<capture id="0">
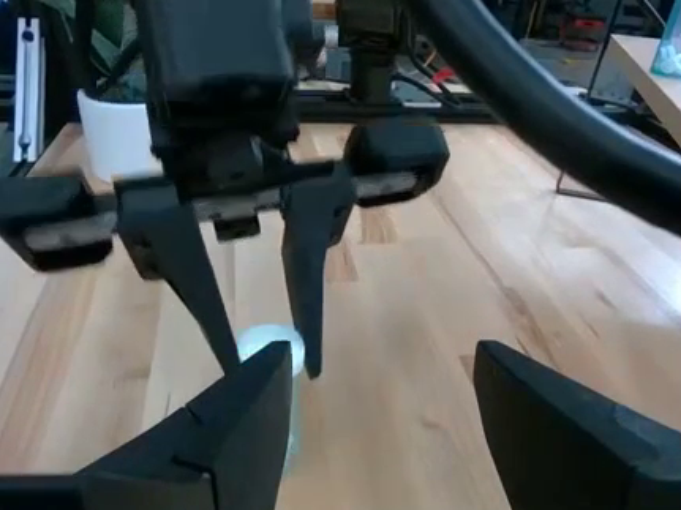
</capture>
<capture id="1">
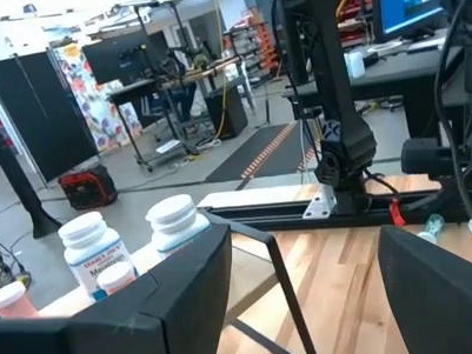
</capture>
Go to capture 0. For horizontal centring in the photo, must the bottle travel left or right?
Left
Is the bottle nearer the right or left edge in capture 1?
Left
